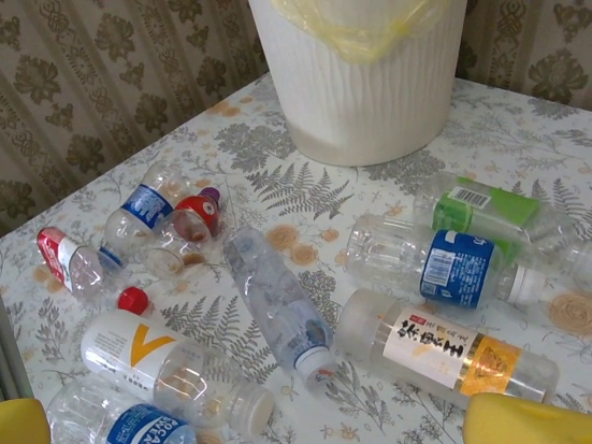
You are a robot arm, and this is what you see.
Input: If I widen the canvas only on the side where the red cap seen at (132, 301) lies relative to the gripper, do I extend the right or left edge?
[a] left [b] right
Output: a
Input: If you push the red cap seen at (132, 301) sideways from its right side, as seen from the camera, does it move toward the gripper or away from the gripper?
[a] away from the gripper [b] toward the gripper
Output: a
